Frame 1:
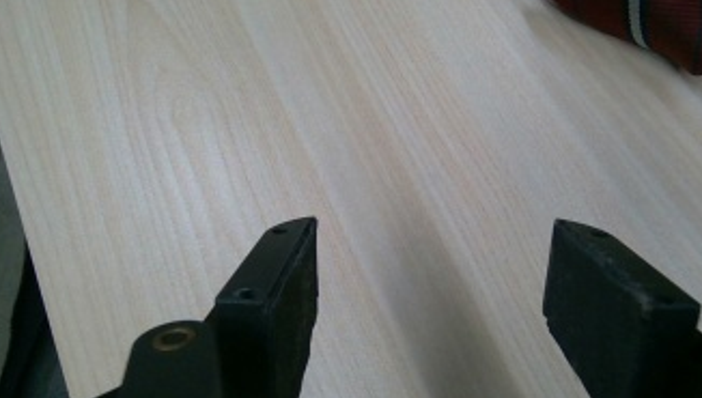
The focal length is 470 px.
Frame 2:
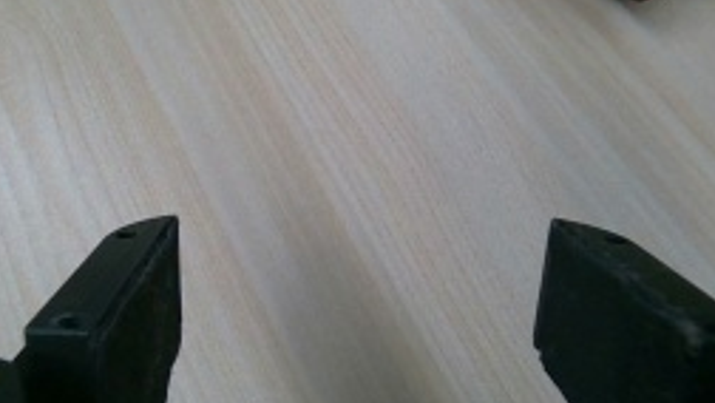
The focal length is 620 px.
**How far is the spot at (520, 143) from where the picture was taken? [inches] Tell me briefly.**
Roughly 6.6 in from the viewpoint.

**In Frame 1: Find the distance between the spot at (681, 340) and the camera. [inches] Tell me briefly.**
Depth: 2.5 in.

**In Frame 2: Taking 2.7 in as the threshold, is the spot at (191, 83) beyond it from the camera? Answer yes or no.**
yes

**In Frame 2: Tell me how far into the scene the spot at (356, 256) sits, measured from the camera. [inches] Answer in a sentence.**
I'd estimate 6.2 in.

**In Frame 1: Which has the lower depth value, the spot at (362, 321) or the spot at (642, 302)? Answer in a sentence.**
The nearer one is the spot at (642, 302).

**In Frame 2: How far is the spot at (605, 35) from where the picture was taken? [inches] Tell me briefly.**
Estimated at 6.9 in.

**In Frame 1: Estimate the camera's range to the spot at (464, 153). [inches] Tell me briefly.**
About 6.2 in from the camera.

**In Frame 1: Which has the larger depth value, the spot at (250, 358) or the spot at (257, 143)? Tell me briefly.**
The spot at (257, 143), I'd say.

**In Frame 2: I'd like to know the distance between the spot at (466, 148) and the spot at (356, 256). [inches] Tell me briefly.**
Close to 1.6 in.

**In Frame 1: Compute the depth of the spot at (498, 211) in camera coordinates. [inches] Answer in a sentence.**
It's 5.9 in away.

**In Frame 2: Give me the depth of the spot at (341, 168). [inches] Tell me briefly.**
Somewhere near 6.5 in.

